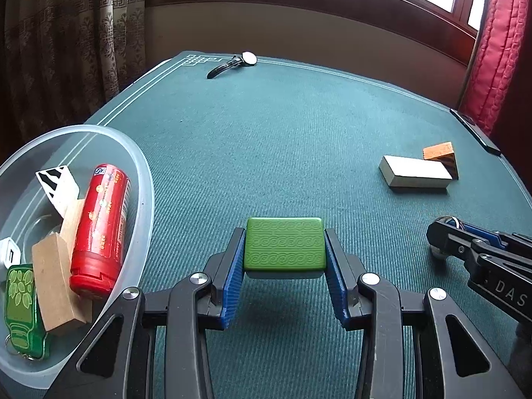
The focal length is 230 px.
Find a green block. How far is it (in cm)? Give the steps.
Location: (277, 243)
Edge pixels: (244, 244), (324, 244)
Apparent size = 324 - 244 = 80 px
True size ≈ 3.8 cm
Distance from the camera = focal length * true size / apparent size = 230 * 3.8 / 80 = 10.9 cm
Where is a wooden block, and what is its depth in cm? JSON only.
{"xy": [443, 153], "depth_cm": 24.1}
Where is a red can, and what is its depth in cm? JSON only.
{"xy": [96, 266], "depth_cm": 8.3}
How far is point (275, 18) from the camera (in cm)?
54.5
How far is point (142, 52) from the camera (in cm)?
57.8
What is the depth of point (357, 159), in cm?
23.4
